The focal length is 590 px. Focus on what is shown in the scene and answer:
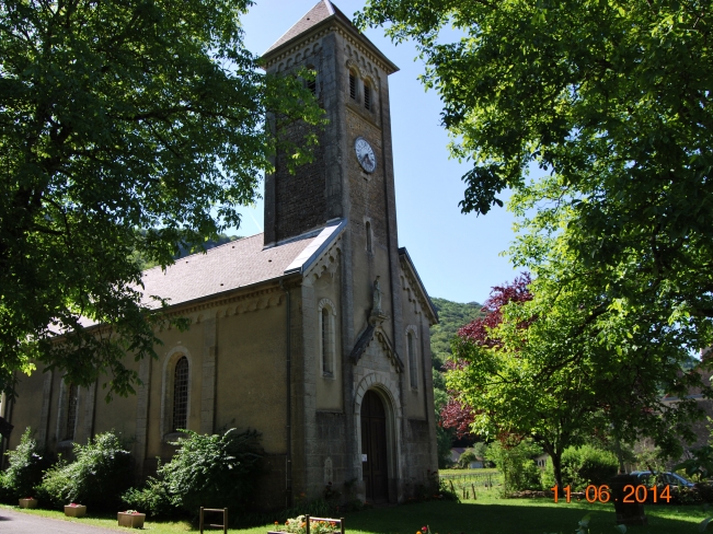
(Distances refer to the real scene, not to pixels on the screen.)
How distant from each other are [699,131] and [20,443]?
2758 centimetres

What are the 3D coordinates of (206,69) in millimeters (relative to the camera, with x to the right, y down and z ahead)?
(-2941, -3872, 11608)

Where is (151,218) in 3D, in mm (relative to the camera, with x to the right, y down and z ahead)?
(-4201, -1000, 12138)

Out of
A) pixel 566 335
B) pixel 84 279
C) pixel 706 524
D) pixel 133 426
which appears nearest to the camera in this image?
pixel 706 524

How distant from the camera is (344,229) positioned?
20.0 m

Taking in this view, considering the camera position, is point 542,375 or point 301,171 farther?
point 301,171

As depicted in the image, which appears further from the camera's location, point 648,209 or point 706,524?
point 648,209

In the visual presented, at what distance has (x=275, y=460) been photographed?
16.7m

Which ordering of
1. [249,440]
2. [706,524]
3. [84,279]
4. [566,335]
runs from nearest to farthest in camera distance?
[706,524]
[84,279]
[566,335]
[249,440]

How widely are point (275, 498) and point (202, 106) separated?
10617 millimetres

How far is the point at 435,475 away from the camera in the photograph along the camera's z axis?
2134 cm

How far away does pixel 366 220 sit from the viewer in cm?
2149

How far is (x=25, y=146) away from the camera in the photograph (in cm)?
1019

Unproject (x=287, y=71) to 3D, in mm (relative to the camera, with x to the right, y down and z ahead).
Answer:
(-2750, -7782, 23635)

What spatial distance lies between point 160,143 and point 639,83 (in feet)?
31.2

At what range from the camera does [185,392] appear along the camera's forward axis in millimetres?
20249

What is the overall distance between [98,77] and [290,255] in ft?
32.6

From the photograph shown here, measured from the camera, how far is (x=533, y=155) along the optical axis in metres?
10.8

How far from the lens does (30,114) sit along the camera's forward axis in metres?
10.6

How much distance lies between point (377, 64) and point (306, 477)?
1677cm

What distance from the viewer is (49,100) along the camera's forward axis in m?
9.75

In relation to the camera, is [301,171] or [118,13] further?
[301,171]

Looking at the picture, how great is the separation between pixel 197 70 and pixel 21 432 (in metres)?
21.9
